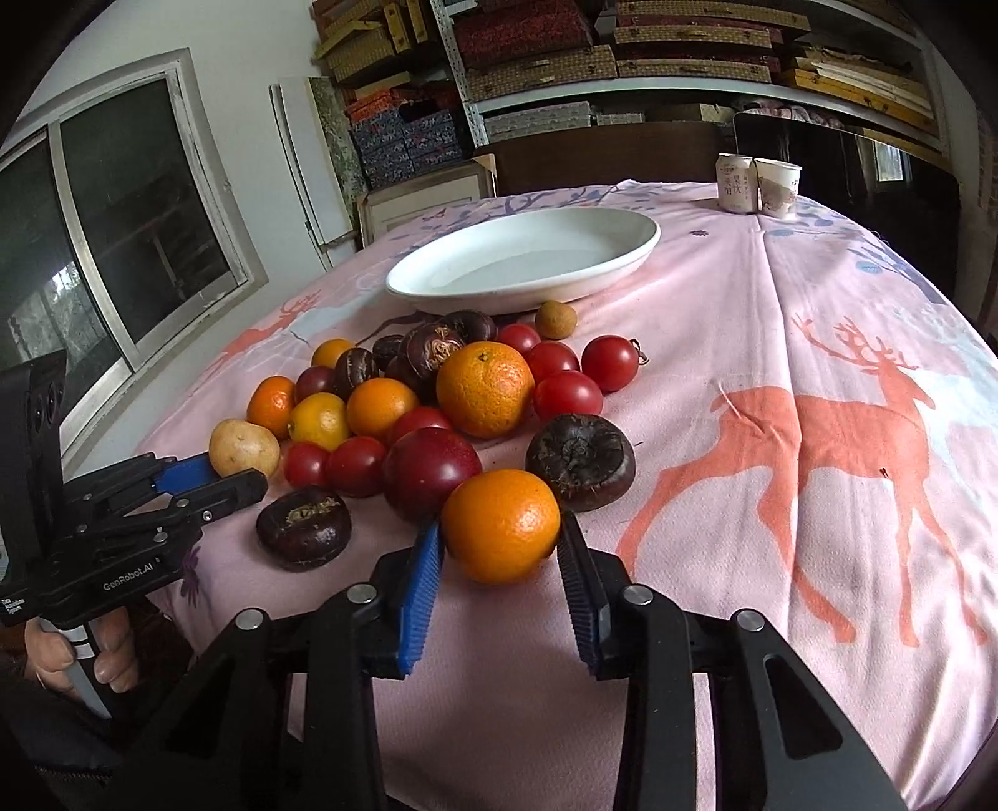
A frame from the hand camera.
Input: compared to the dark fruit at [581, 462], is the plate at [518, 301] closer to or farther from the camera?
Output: farther
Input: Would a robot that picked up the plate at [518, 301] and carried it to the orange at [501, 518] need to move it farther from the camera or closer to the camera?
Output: closer
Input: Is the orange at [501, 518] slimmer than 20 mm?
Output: no
